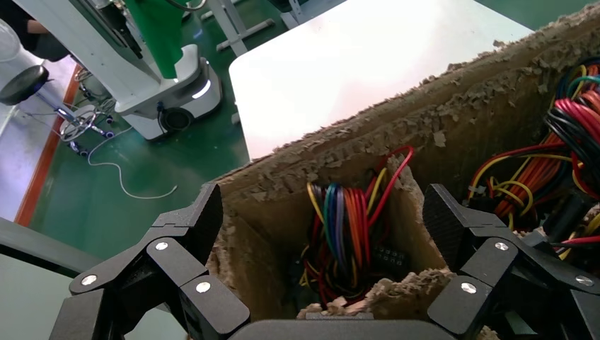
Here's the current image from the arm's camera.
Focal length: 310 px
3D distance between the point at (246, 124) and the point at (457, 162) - 57 cm.
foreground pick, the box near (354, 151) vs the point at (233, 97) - The box near (354, 151).
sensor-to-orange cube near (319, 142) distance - Not found.
